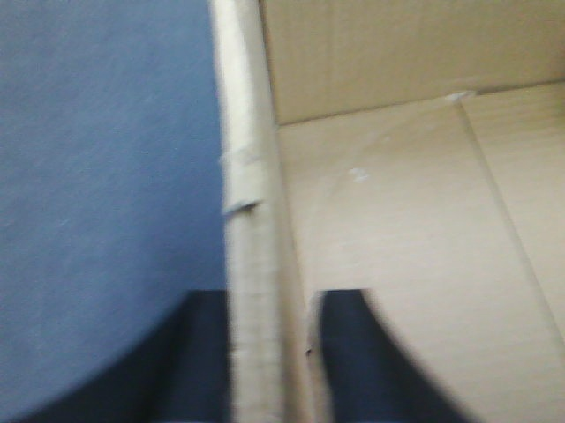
pixel (261, 270) distance to camera:
3.5 inches
lens-to-pixel (344, 218) distance:
11.7 inches
pixel (76, 62) depth value:
16.6 inches
pixel (391, 133) depth (from camera):
12.7 inches
pixel (146, 253) camera range:
13.4 inches
3D distance between pixel (89, 226) and pixel (391, 133):
9.8 inches
pixel (89, 226) camera range:
13.9 inches
estimated depth of pixel (302, 408):
3.9 inches
